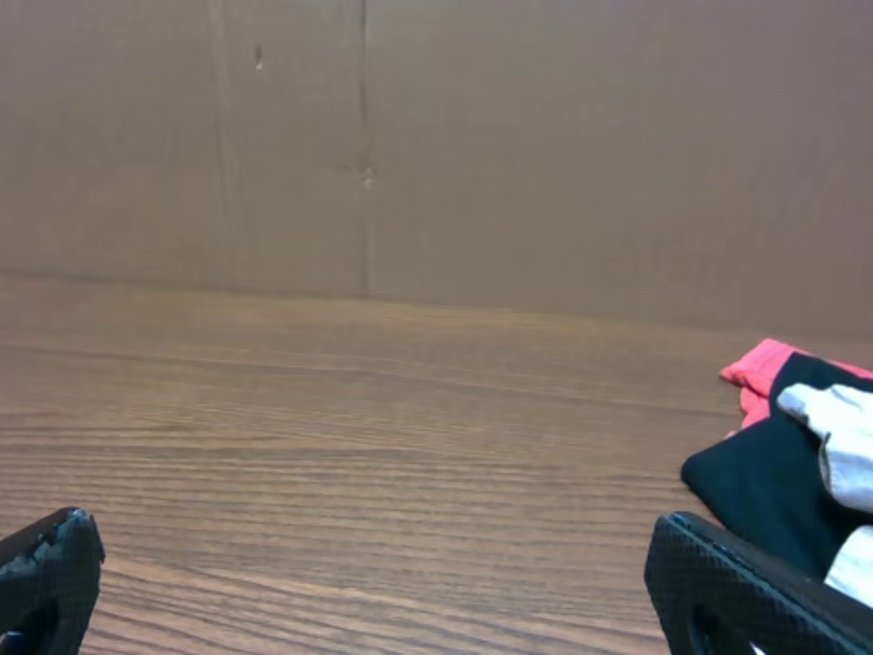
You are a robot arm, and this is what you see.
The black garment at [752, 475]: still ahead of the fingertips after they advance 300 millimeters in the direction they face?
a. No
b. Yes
a
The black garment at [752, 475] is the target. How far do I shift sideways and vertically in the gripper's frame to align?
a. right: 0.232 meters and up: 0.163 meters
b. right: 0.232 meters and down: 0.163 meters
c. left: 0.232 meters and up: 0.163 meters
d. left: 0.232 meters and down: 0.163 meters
b
